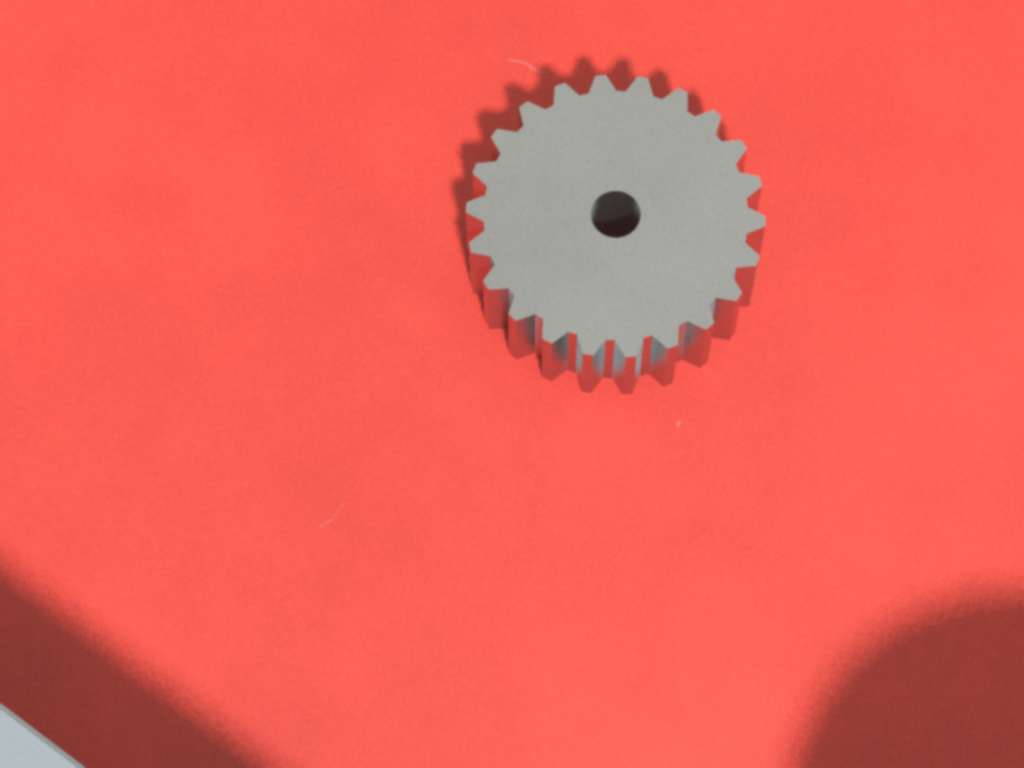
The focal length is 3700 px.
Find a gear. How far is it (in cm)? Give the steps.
Position in the image: (633, 194)
Edge pixels: (467, 227), (761, 242)
Apparent size = √((761 − 467)² + (242 − 227)²) = 294 px
Real size ≈ 5.2 cm
Distance = focal length × real size ÷ apparent size = 3700 × 5.2 ÷ 294 = 65.4 cm
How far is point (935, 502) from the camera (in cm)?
65.3
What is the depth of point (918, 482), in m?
0.654
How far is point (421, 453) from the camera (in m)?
0.656
